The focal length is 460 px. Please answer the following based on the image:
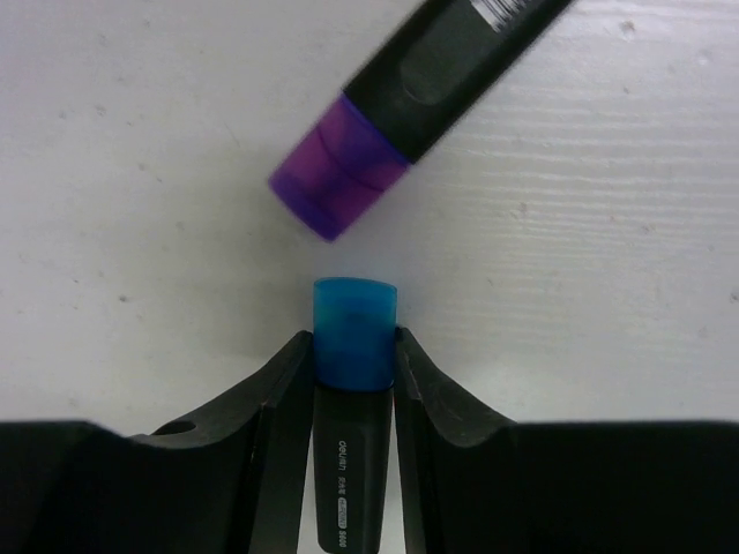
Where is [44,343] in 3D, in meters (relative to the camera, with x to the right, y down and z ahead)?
(-0.124, 0.024, 0.172)

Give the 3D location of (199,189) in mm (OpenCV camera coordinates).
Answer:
(-54, -28, 142)

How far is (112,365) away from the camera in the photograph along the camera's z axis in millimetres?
171

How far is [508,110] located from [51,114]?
137 millimetres

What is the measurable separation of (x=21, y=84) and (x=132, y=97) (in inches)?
1.41

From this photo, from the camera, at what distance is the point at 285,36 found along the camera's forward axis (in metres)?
0.12

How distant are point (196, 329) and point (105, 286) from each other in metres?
0.04

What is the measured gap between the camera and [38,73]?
13.6 cm

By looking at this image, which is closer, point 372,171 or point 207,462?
point 207,462

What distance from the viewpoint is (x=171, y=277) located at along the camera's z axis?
0.15m

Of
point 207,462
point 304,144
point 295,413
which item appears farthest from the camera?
point 304,144

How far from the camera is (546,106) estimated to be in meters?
0.12

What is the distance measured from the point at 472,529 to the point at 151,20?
0.477 feet

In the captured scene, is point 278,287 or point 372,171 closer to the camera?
point 372,171

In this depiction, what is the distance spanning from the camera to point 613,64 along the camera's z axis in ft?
0.38

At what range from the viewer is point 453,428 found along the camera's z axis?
72 mm

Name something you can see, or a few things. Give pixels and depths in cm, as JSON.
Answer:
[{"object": "purple cap", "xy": [341, 167], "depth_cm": 11.8}, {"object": "blue cap", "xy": [355, 311], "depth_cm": 13.0}]

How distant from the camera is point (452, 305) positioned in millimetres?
144
